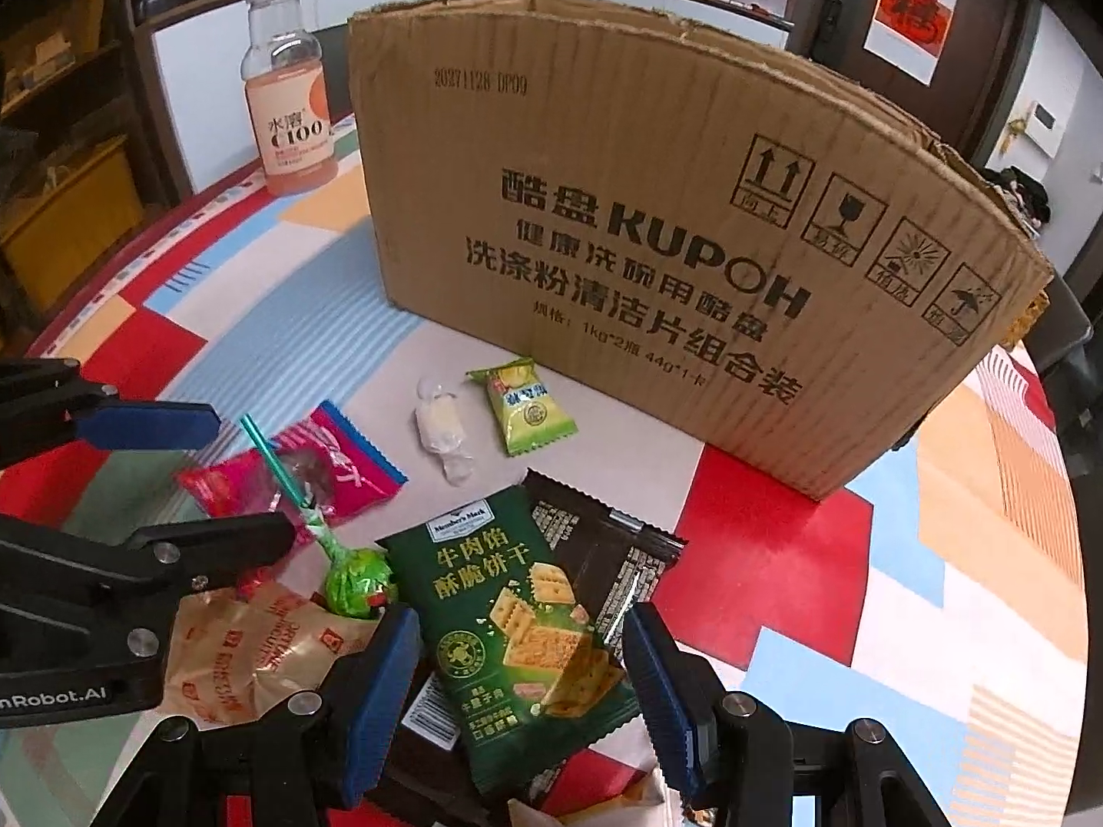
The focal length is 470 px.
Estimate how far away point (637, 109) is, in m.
0.091
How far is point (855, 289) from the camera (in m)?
0.099
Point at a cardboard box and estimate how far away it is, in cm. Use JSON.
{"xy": [660, 207], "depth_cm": 11.4}
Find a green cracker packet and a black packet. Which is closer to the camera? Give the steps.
Green cracker packet: pixel (533, 682), depth ≈ 12.0 cm
Black packet: pixel (614, 557), depth ≈ 15.1 cm
Depths: 12.0 < 15.1
Closer: green cracker packet
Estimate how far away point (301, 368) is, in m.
0.201
